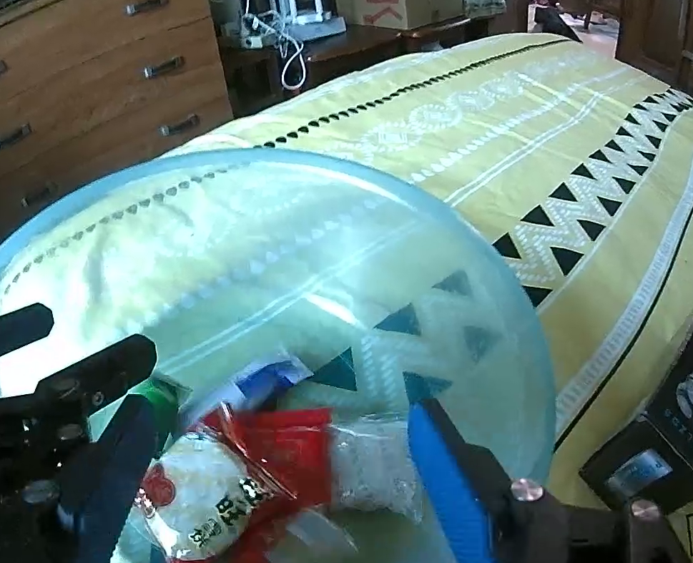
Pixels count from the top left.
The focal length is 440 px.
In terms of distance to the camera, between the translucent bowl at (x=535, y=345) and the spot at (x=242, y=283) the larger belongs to the spot at (x=242, y=283).
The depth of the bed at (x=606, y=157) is 54 centimeters.
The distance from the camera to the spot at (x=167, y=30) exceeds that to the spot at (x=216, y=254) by 48 centimeters.
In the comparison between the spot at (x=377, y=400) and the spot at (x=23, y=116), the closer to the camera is the spot at (x=377, y=400).
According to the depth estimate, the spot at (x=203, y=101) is 107 centimeters from the camera.
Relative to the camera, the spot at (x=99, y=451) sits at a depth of 8 centimeters.
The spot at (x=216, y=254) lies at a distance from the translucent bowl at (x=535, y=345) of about 30 centimeters.
